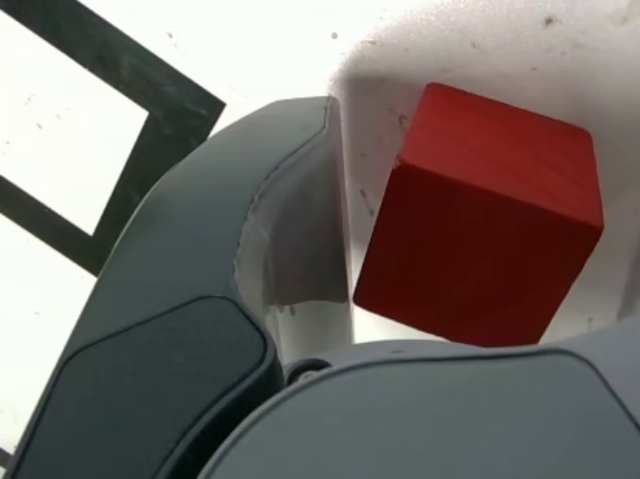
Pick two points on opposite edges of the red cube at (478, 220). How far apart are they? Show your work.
True span ≈ 4.0 cm
Endpoints: (385, 190), (587, 257)
Span in pixels = √((587 - 385)² + (257 - 190)²) = 213 px
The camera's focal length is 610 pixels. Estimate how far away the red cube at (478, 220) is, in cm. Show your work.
Distance from the camera = focal length × true span / span in pixels = 610 × 4.0 / 213 = 11.5 cm
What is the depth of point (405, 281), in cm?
12.7
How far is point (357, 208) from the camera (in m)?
0.172
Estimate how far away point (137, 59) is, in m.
0.168
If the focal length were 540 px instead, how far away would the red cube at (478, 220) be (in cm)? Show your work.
Distance from the camera = focal length × true span / span in pixels = 540 × 4.0 / 213 = 10.1 cm
